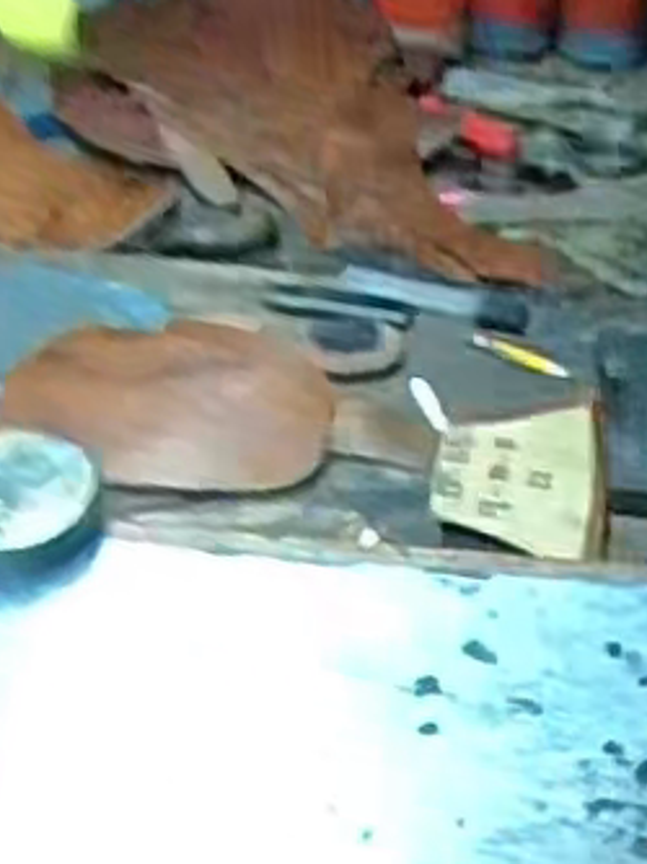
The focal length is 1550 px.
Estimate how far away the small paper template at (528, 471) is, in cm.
73.5
